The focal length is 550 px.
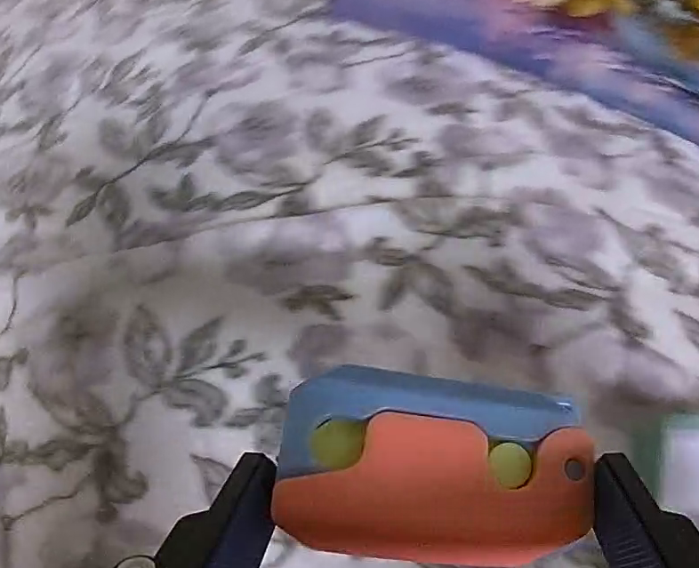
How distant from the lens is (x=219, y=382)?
26.6 centimetres

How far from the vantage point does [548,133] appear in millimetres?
374

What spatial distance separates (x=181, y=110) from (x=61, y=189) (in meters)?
0.102

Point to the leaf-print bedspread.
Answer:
(121, 208)

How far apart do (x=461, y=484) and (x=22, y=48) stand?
1.762 ft

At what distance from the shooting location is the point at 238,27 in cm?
42.9

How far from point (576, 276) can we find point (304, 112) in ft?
0.702

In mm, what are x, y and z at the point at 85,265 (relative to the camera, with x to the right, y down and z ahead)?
(-153, -13, 290)

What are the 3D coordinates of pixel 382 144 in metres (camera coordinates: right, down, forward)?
(0.021, -0.094, 0.358)

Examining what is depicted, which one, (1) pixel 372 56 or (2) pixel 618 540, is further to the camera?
(1) pixel 372 56

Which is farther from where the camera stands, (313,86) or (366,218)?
(313,86)

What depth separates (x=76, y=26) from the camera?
0.437 m

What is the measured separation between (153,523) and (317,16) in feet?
1.347

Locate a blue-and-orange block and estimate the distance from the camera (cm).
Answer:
(432, 475), 10.3 cm

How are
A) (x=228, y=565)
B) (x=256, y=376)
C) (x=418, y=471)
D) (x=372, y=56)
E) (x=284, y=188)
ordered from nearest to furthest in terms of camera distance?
(x=228, y=565), (x=418, y=471), (x=256, y=376), (x=284, y=188), (x=372, y=56)

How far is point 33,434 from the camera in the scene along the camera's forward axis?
0.244 meters

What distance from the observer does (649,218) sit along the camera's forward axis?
338 mm

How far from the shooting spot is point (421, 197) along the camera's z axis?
326mm

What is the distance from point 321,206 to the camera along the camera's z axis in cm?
32.6
